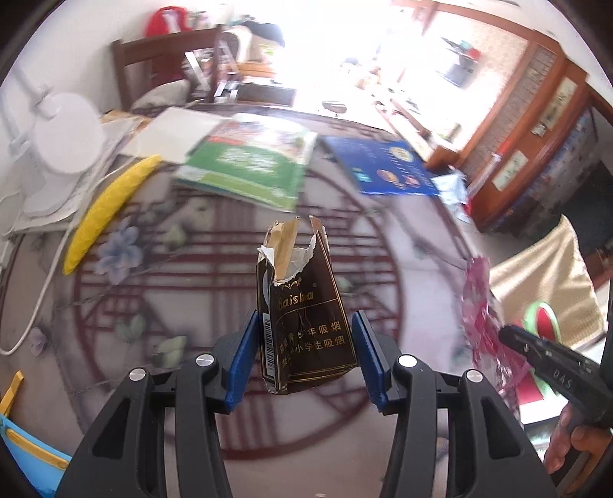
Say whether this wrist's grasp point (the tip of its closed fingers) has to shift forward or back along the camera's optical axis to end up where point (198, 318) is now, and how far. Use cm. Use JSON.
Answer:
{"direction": "forward", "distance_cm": 8.3}

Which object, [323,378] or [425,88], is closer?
[323,378]

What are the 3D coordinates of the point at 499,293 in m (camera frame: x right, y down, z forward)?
(0.680, 0.124, 0.621)

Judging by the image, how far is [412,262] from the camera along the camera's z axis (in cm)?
33.5

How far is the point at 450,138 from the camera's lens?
219.1cm

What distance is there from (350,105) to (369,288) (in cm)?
339.3

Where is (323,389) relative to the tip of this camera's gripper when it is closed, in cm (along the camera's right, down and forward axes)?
(1.7, 9.5, 7.8)

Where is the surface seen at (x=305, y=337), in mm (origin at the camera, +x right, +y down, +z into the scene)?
(-1, 37, 105)

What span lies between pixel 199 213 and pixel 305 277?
0.231 m

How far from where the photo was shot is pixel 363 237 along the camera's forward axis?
333 millimetres

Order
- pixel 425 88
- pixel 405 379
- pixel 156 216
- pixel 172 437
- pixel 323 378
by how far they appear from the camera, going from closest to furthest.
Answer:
pixel 405 379, pixel 323 378, pixel 172 437, pixel 156 216, pixel 425 88

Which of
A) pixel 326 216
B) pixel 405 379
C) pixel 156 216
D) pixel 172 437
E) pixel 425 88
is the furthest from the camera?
pixel 425 88

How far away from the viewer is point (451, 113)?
209.4 centimetres

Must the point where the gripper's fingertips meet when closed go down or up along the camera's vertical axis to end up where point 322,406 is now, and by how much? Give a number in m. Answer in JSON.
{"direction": "down", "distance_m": 0.110}

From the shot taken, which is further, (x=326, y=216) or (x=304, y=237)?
(x=326, y=216)

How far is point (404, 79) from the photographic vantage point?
2.750 m

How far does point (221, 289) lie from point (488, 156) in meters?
2.641

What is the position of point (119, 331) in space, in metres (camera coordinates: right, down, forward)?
(-0.192, 0.075, 0.177)

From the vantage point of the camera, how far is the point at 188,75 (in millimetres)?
600

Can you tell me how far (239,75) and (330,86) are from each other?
269.4cm

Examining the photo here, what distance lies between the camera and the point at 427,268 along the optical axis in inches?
13.30

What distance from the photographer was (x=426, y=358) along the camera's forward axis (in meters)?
0.254

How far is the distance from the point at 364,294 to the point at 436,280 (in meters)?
0.141

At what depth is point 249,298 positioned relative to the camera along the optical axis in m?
0.241

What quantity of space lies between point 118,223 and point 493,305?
24.95 inches

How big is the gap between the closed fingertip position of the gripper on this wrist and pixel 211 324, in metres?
0.130

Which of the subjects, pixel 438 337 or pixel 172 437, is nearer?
pixel 172 437
